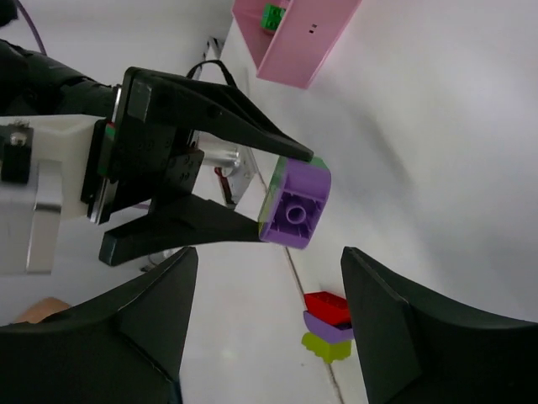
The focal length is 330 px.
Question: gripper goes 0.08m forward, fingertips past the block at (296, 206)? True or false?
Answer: True.

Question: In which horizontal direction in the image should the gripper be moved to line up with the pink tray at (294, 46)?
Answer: Right.

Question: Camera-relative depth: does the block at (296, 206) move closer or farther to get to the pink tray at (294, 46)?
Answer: Farther.

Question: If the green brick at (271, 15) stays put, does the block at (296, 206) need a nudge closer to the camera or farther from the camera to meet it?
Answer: Farther.

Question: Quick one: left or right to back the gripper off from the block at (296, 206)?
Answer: Left.

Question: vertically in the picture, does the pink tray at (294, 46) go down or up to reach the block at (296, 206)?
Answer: Down.

